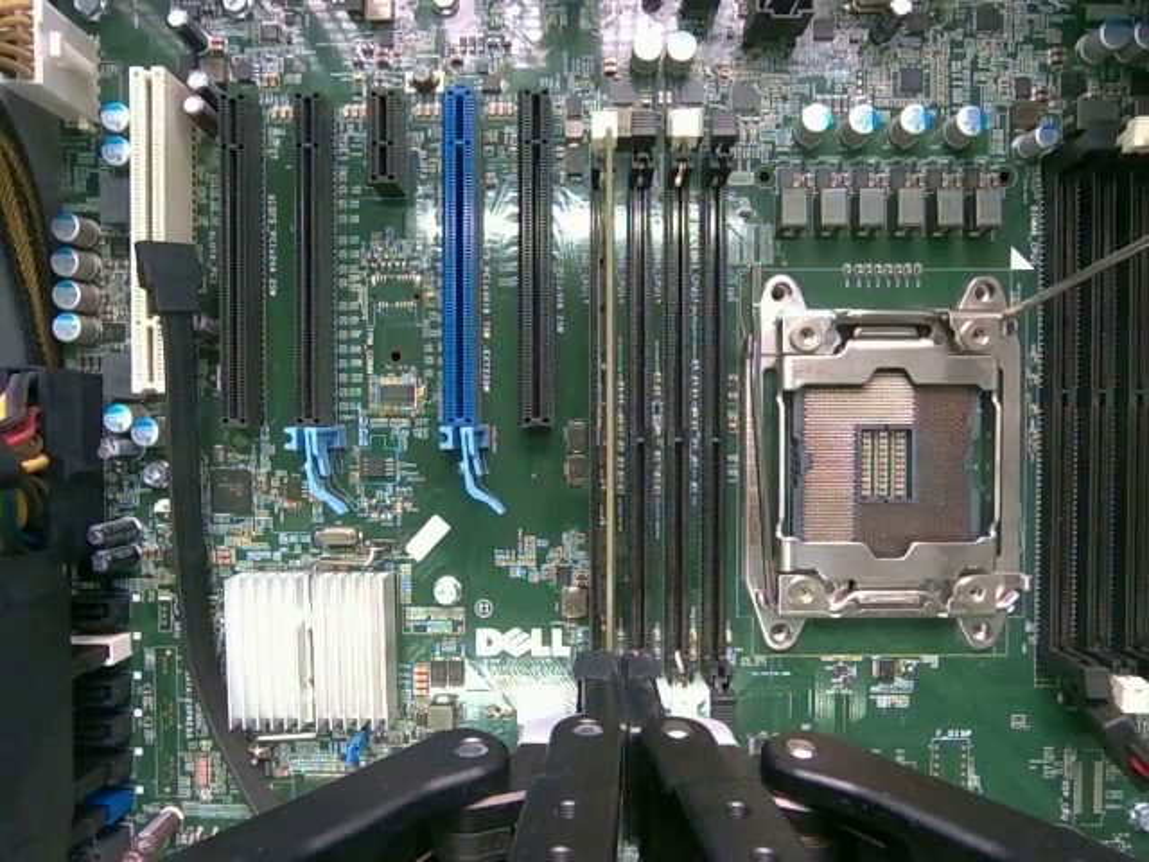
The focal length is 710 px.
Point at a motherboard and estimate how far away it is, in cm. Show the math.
Location: (613, 336)
Edge pixels: (105, 429), (1135, 429)
Size in the image = 1135 − 105 = 1030 px
Real size ≈ 28.2 cm
Depth = focal length × real size ÷ size in the image = 710 × 28.2 ÷ 1030 = 19.4 cm
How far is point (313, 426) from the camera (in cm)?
18.9
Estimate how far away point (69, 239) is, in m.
0.191
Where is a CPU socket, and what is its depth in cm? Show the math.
Location: (884, 422)
Edge pixels: (885, 311), (885, 616)
Size in the image = 616 − 311 = 305 px
Real size ≈ 8.3 cm
Depth = focal length × real size ÷ size in the image = 710 × 8.3 ÷ 305 = 19.3 cm
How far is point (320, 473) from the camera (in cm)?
18.5
